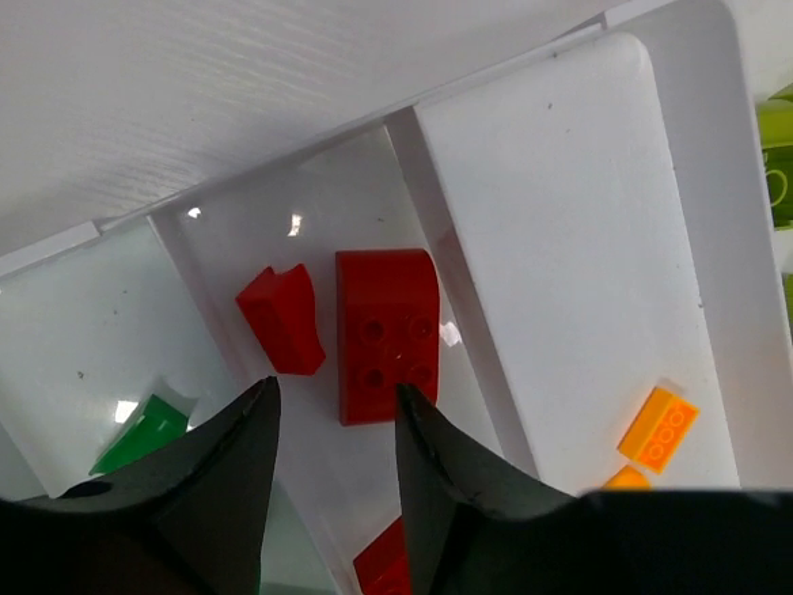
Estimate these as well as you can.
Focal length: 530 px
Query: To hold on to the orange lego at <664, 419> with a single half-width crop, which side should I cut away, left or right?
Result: left
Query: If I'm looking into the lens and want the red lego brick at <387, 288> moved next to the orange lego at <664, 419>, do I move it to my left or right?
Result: left
